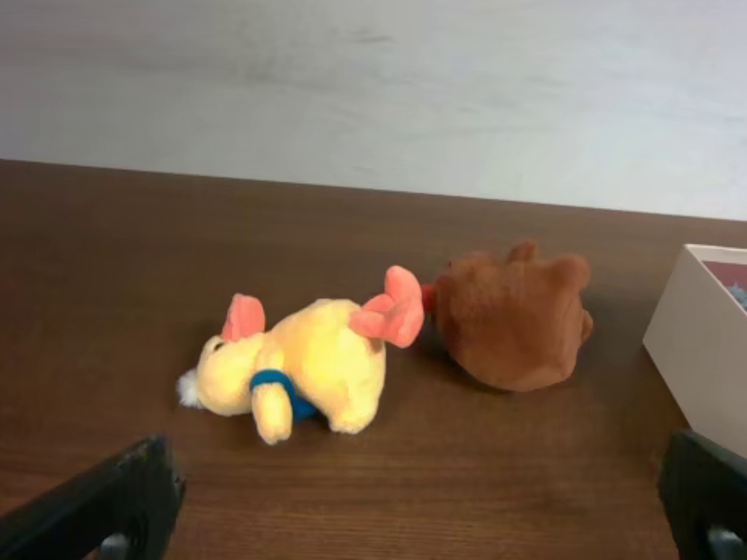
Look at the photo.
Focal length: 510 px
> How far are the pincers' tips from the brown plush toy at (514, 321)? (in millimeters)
237 mm in a straight line.
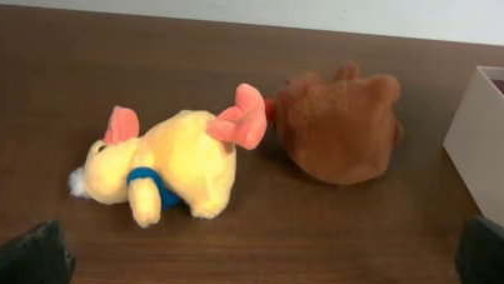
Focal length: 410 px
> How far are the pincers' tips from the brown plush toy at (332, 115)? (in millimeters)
239 mm in a straight line.
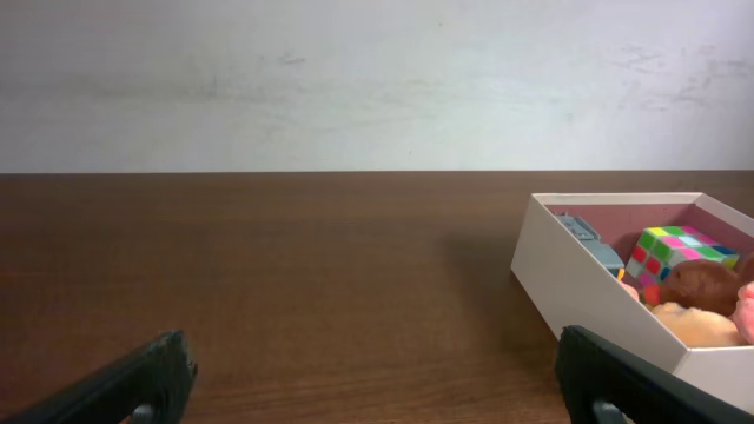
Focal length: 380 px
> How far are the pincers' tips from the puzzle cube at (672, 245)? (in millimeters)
398 mm in a straight line.
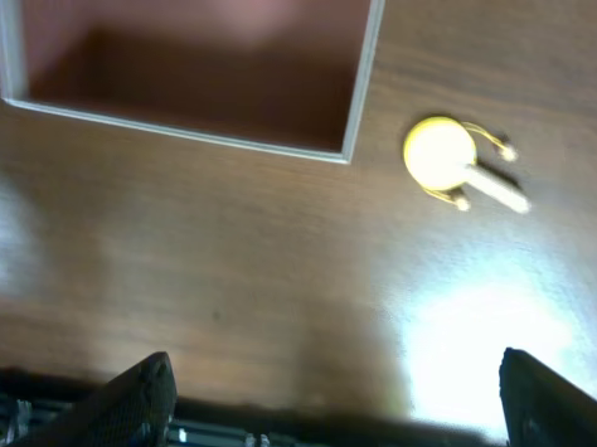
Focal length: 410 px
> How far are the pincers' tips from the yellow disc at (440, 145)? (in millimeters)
257 mm in a straight line.
